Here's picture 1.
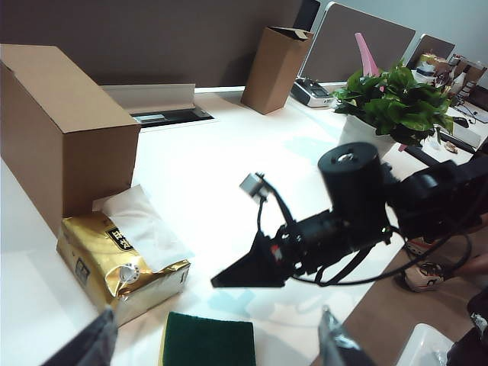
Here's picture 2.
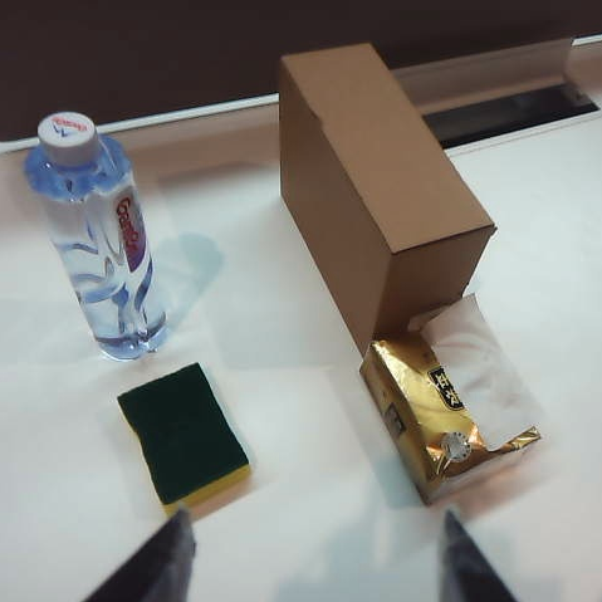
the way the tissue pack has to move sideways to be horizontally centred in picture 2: left.
